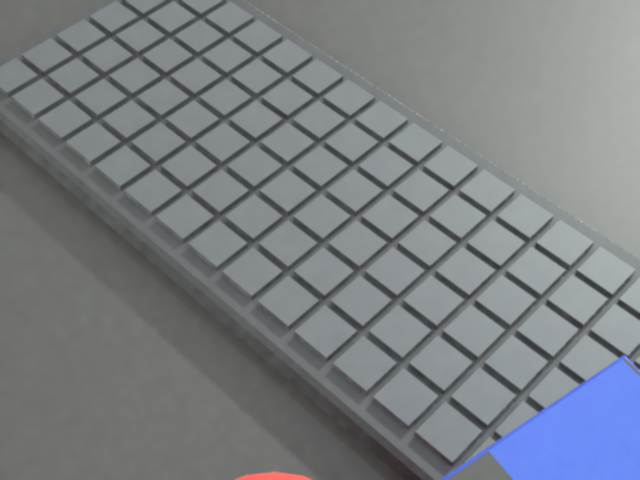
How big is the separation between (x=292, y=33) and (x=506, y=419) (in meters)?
0.215

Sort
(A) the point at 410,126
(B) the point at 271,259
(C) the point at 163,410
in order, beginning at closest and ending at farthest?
(C) the point at 163,410
(B) the point at 271,259
(A) the point at 410,126

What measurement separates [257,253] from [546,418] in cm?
21.7

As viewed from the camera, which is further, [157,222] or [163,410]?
[157,222]

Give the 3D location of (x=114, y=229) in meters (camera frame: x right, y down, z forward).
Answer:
(-0.083, -0.004, 0.402)

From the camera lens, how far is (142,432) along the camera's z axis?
0.349 meters

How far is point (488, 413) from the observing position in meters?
0.338

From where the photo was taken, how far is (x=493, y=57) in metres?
0.476

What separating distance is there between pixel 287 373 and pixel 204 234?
0.213 ft

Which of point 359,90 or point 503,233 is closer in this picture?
point 503,233

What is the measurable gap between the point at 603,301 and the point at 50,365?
0.206m

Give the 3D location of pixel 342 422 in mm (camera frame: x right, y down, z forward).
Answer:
(8, 64, 348)

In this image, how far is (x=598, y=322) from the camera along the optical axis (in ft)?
1.187

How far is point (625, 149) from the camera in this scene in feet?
1.443

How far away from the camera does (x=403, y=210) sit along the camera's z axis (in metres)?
0.393

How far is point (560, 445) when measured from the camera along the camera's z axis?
0.554 ft

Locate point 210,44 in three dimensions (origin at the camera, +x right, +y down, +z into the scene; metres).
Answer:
(-0.050, -0.089, 0.451)

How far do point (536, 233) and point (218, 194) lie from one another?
0.127m

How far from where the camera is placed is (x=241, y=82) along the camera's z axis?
436 mm

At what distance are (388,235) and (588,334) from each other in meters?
0.083

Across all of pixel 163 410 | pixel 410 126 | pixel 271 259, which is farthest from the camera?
pixel 410 126

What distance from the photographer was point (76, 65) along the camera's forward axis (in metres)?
0.440

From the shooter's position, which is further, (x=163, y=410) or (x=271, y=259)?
(x=271, y=259)
